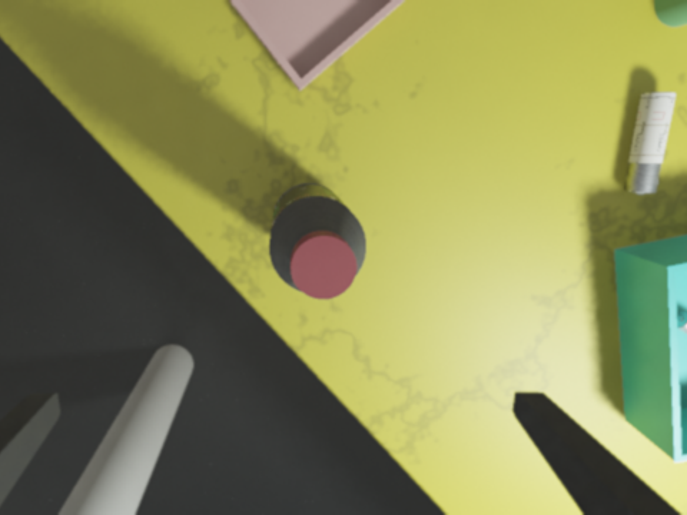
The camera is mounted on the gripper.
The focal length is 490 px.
How deep is the bottle near (319, 251) relative to the fingertips, in the gripper's pointing direction? -> Roughly 11.4 cm.
How far is the battery near (649, 142) in front of your fingers, counting only the direction they point? -> About 23.9 cm along the axis.
how to center the jaws on the bottle near (319, 251)? left or right, up or down, how much -> Move 1.6 cm right and 0.5 cm up.
tell me up or down in the wrist image to point at pixel (601, 37) -> Up.
How far do the fingertips need to slide left or right to match up with the bin near (657, 342)? -> About 25.6 cm right.
